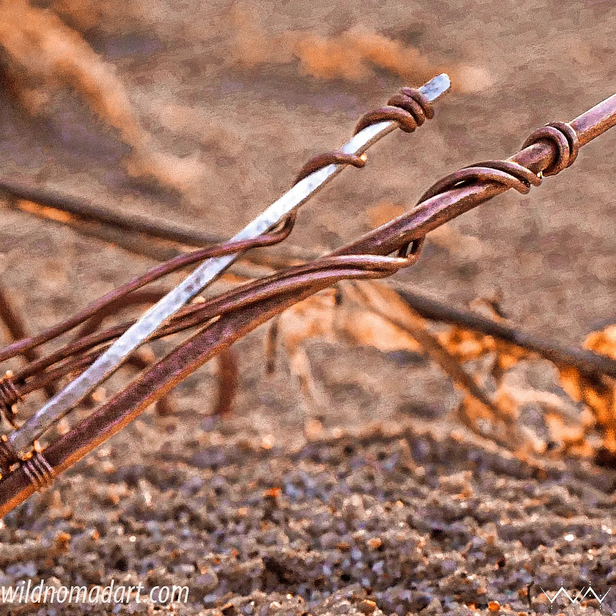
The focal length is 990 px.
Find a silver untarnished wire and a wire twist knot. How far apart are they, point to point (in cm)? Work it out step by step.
Silver untarnished wire: pixel (200, 282), depth ≈ 9.0 cm
Wire twist knot: pixel (560, 142), depth ≈ 8.6 cm
Difference in the image plane ≈ 3.4 cm
Depth difference = 9.0 − 8.6 = 0.4 cm
Total distance = √(difference in the image plane² + depth difference²) = √(3.4² + 0.4²) = 3.4 cm
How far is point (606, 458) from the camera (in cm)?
13.3
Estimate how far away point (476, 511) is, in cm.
12.3
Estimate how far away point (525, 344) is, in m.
0.127
